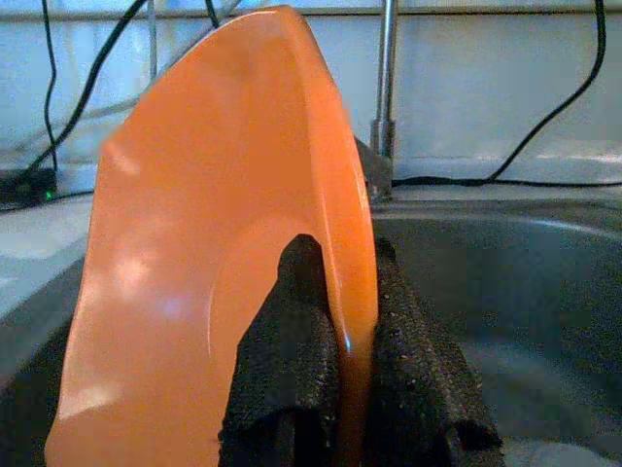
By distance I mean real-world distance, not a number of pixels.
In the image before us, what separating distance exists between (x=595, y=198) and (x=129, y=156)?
47.6cm

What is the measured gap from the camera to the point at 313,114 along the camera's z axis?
0.274ft

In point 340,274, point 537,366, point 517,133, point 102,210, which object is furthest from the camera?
point 517,133

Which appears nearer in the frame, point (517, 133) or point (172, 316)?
point (172, 316)

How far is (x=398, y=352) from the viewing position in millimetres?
60

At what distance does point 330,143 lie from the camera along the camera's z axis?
3.09 inches

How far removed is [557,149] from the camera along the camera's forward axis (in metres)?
0.48

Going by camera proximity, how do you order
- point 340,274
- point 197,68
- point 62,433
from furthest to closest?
1. point 62,433
2. point 197,68
3. point 340,274

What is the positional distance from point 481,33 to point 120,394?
1.564 ft

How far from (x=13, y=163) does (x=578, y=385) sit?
67.3cm

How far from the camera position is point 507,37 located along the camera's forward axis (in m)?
0.43

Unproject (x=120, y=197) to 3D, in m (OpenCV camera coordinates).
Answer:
(-0.103, -0.017, 0.208)

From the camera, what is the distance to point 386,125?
0.42 metres

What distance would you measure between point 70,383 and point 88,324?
3.0cm

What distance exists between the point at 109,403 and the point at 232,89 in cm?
16.3

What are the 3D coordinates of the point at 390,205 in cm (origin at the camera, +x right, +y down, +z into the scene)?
(8.7, -2.5, 42.1)

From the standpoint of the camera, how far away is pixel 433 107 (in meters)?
0.46

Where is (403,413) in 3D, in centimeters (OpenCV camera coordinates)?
(1.4, 2.7, 5.7)

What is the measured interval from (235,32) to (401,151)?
0.38m

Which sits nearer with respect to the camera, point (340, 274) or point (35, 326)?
point (340, 274)

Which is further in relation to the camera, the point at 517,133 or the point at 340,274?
the point at 517,133

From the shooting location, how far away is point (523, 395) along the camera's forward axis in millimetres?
393

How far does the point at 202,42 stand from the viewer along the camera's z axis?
0.472ft
